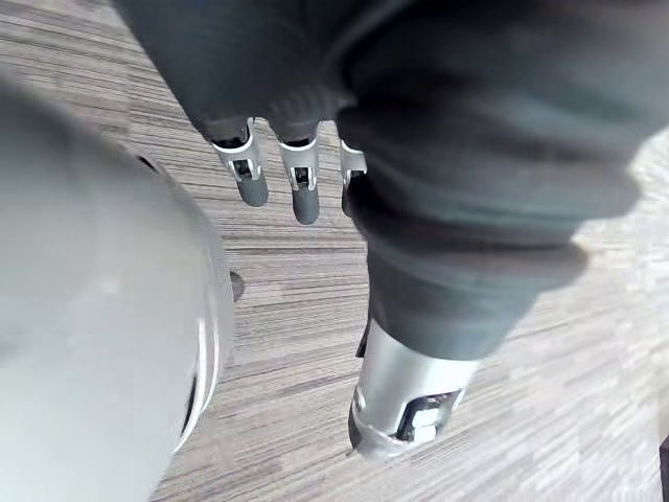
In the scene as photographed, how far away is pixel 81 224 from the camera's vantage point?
0.299ft

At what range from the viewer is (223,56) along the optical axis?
60 mm

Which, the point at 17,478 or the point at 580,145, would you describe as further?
the point at 17,478

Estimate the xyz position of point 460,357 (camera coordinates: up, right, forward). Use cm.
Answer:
(-2.5, 3.1, 8.3)

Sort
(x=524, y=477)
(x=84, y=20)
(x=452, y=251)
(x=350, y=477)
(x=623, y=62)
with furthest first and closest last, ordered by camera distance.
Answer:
(x=524, y=477), (x=350, y=477), (x=84, y=20), (x=452, y=251), (x=623, y=62)

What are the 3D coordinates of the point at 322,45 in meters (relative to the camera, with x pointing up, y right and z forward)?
(0.036, -0.003, 0.052)

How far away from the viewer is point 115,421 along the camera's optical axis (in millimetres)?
100

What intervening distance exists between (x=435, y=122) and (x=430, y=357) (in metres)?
0.059

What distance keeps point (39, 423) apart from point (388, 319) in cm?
9.6

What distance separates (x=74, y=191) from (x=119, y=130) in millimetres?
535

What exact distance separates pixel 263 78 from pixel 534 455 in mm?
1433

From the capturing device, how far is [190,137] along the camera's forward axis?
557 mm

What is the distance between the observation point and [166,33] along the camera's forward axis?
0.057 metres

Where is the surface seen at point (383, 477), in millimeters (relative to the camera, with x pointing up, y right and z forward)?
(-506, 97, 742)

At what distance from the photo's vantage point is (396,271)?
0.230 feet

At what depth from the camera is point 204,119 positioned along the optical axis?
3.58 inches

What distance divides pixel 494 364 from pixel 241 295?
32.65 inches

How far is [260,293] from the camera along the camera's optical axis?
1.986ft

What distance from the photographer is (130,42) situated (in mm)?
517

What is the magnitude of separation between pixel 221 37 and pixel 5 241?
0.074m

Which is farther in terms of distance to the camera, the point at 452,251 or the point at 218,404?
the point at 218,404

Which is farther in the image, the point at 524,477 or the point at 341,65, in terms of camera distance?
the point at 524,477

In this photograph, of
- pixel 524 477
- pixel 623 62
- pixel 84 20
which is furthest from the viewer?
pixel 524 477
